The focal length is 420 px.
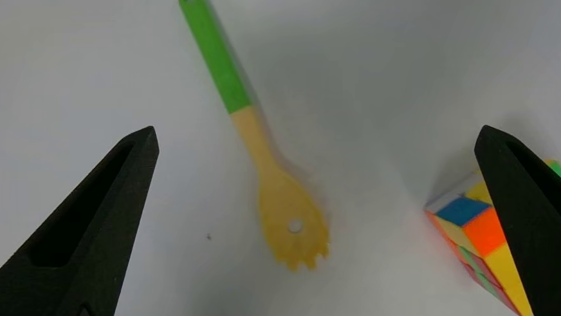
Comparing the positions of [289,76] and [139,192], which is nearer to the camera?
[139,192]

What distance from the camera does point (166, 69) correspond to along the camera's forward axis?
253mm

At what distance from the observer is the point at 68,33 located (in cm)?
25.4

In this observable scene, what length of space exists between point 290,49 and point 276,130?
0.166ft

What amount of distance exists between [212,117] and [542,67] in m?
0.20

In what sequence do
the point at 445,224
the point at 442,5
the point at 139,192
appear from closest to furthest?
the point at 139,192, the point at 445,224, the point at 442,5

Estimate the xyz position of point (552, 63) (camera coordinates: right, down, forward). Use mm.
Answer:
(166, -58, 253)

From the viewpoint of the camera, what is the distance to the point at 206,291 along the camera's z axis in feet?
0.84

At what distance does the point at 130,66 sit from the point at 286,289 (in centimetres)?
16.7

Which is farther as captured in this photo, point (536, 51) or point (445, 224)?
point (536, 51)

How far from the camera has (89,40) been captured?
9.99 inches

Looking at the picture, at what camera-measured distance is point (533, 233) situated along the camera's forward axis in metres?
0.09

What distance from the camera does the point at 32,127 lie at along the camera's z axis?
0.26 m

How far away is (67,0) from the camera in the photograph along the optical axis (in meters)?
0.25

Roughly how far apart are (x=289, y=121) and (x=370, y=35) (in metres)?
0.07

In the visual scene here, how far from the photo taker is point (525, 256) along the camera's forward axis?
9.2 cm

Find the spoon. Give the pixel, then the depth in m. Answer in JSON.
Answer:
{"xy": [257, 142], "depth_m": 0.243}

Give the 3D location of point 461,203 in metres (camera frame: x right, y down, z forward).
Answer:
(0.098, 0.025, 0.226)
